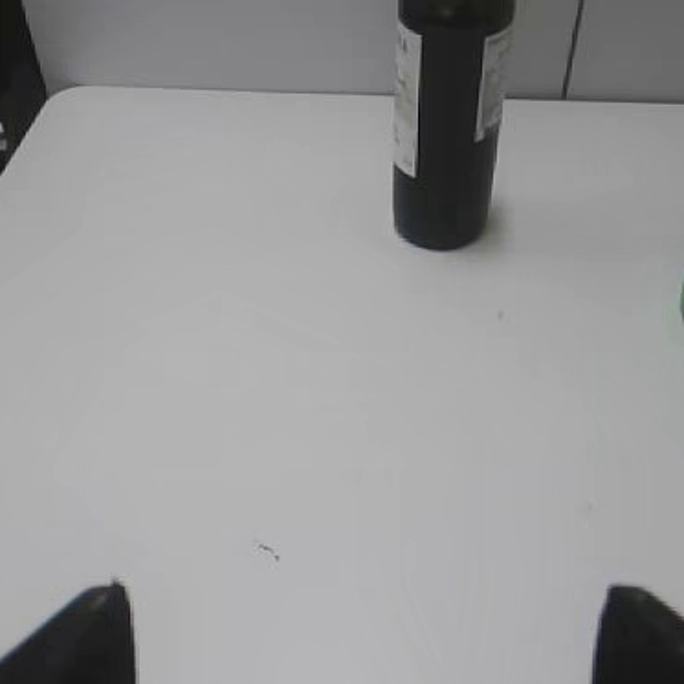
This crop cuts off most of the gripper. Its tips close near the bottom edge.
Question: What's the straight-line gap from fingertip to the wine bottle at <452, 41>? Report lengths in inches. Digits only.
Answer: 15.0

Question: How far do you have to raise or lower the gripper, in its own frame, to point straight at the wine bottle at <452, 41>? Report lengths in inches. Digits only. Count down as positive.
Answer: -3.5

